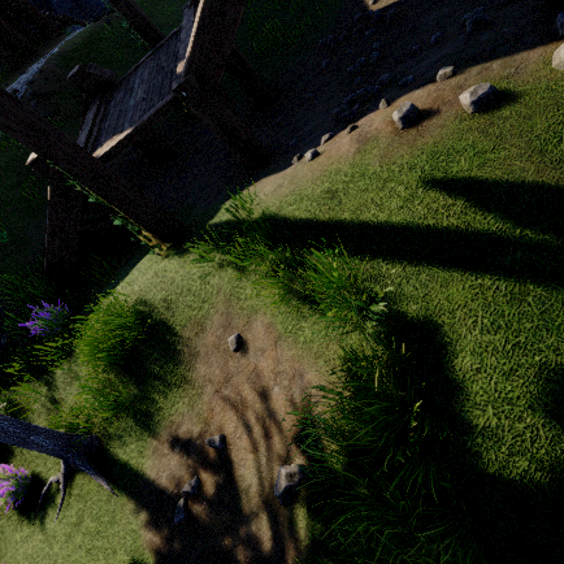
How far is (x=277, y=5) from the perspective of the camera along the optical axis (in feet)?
42.0

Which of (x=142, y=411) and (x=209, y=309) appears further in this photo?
(x=142, y=411)

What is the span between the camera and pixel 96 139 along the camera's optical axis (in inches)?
313

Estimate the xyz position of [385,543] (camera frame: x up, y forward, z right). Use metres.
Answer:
(-1.97, 3.05, 0.79)

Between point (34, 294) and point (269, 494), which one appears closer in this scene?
point (269, 494)

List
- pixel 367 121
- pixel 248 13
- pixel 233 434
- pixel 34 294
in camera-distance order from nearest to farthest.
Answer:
pixel 233 434, pixel 367 121, pixel 34 294, pixel 248 13

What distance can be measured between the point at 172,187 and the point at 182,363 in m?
4.96

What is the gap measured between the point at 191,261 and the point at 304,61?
7032 mm

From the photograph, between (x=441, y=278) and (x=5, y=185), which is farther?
(x=5, y=185)

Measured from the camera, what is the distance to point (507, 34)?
15.7 ft

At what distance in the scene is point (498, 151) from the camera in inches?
152

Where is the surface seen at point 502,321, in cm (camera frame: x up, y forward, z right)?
(-32, 316, 176)

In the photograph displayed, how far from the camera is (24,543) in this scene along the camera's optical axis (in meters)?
6.47

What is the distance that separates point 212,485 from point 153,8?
1997 centimetres

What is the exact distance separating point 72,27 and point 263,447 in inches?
1091

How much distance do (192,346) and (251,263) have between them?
137cm

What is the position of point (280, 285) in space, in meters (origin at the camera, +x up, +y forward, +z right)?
(-0.04, 4.67, 0.00)

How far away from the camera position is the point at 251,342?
4.91 m

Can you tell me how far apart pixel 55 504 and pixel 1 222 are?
7.24 metres

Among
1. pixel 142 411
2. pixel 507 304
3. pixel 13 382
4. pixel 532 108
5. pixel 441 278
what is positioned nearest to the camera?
pixel 507 304

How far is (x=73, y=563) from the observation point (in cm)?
557

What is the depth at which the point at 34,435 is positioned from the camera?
5.82 m

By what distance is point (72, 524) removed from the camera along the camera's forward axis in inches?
235
